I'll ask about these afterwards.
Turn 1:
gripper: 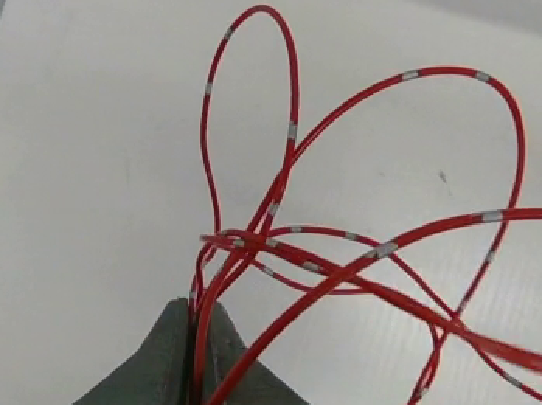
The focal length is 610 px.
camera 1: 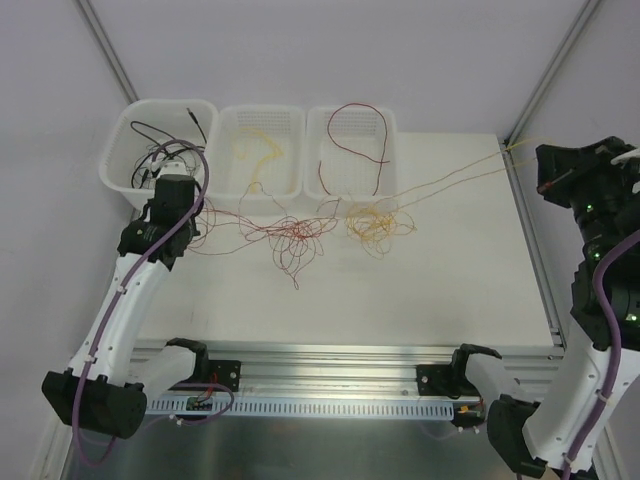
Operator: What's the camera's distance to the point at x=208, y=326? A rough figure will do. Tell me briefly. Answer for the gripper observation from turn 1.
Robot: Depth: 117 mm.
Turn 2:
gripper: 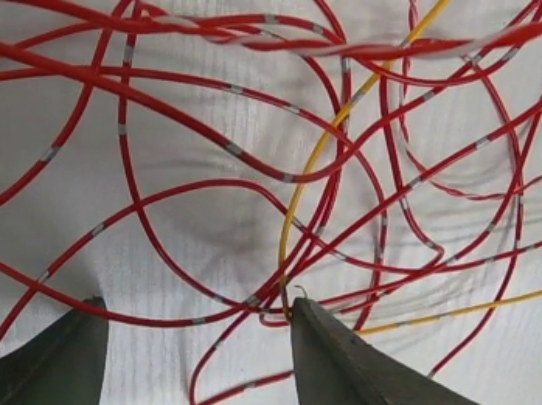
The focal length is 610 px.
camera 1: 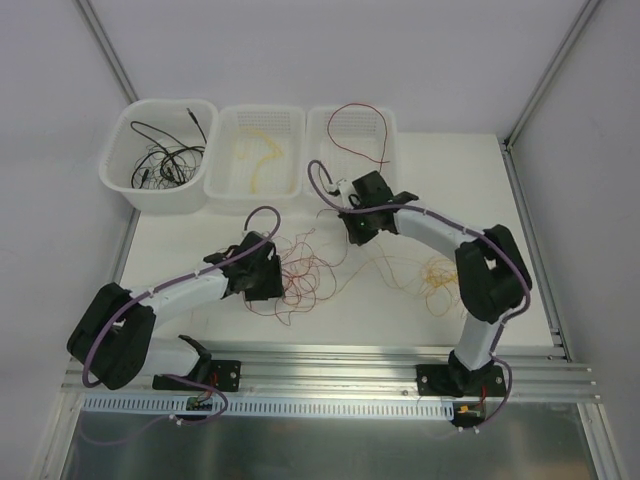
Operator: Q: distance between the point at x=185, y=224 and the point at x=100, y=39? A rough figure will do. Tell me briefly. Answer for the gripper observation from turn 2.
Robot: roughly 47 mm
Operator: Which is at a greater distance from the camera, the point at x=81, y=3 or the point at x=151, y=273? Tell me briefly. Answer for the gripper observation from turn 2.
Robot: My answer is the point at x=151, y=273.
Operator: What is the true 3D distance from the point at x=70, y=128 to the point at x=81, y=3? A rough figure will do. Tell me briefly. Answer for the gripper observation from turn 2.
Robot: My estimate is 25 mm.
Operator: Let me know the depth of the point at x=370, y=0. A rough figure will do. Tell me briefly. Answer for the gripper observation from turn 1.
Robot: The point at x=370, y=0 sits about 366 mm away.
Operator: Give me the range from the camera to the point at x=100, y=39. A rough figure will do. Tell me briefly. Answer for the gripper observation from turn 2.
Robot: 117 mm, roughly.
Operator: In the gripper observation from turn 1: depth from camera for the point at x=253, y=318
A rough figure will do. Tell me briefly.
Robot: The depth is 358 mm.
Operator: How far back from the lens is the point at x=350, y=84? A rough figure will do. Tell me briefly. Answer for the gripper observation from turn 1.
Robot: That's 364 mm.
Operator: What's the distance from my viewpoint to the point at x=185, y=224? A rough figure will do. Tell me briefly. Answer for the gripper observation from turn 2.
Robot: Around 143 mm.
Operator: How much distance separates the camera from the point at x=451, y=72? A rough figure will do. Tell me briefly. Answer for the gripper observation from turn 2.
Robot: I'd estimate 152 mm.
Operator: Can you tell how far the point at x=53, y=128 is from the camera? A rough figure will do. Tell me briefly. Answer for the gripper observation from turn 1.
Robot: It's 379 mm away.
